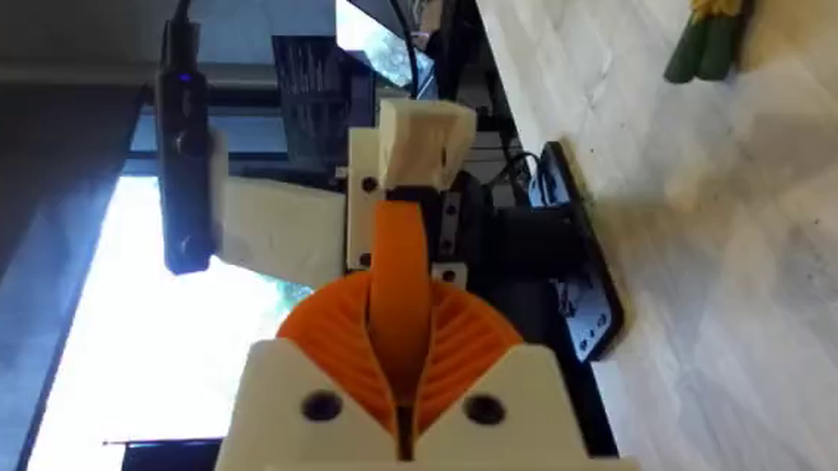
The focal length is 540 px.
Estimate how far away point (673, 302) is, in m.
0.333
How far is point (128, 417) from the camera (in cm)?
273.5
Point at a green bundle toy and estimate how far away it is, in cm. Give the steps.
Pixel: (710, 41)
Opposite edges: (684, 31), (737, 52)
Span in the image = sqrt((737 - 684)^2 + (52 - 31)^2) = 57 px
Actual span ≈ 2.8 cm
Distance = focal length * actual span / span in the image = 540 * 2.8 / 57 = 26.5 cm
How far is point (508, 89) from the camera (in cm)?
68.3
